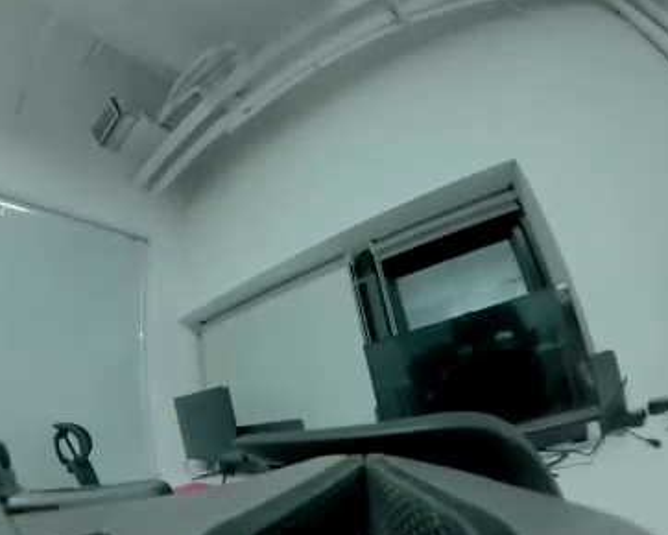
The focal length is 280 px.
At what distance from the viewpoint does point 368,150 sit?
4.655 ft

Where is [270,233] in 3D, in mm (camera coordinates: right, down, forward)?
(-370, -202, 1634)

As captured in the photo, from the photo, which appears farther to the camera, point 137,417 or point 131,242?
point 131,242

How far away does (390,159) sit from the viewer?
1324mm

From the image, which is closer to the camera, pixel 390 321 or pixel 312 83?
pixel 390 321

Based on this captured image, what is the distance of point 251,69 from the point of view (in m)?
1.51

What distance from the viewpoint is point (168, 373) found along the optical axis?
168.4cm

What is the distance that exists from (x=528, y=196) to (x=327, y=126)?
47.08 inches

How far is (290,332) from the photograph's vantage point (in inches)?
60.06

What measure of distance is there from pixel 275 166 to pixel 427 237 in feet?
3.57

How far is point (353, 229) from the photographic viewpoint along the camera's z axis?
1.34 m

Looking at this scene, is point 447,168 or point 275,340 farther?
point 275,340

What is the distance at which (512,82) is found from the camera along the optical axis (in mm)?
1097

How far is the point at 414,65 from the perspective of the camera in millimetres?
1448

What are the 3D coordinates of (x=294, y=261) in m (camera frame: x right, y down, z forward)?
(-0.214, -0.037, 1.514)

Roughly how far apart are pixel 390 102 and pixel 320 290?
1104 millimetres

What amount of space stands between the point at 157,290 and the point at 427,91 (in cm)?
212.4
